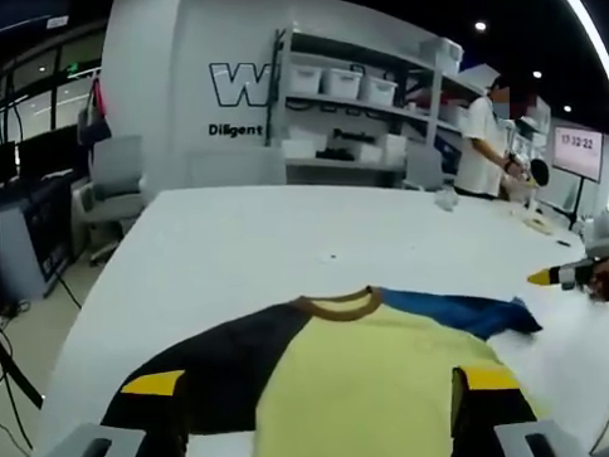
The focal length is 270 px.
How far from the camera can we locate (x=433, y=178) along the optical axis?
7.769 ft

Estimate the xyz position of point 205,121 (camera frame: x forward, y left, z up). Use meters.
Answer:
(2.336, 0.955, 1.057)

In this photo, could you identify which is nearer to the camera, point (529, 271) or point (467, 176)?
point (529, 271)

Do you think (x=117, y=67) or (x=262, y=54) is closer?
(x=117, y=67)

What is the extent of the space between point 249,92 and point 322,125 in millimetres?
846

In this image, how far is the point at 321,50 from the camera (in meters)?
2.236

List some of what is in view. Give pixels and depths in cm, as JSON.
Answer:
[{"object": "white table", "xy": [278, 236], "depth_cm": 62.4}]

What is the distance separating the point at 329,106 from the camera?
2667mm

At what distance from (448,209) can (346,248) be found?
692 millimetres

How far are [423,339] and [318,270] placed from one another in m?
0.233

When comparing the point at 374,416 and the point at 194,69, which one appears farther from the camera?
the point at 194,69

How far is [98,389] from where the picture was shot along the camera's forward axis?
198mm

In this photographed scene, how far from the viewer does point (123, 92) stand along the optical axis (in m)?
1.737

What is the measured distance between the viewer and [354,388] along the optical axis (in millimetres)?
255

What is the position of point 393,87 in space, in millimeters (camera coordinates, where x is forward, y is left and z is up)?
(2183, -822, 1352)

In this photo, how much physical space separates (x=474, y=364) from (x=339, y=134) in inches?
111.16

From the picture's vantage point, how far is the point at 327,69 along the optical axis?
1.993m

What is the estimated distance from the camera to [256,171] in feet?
3.698
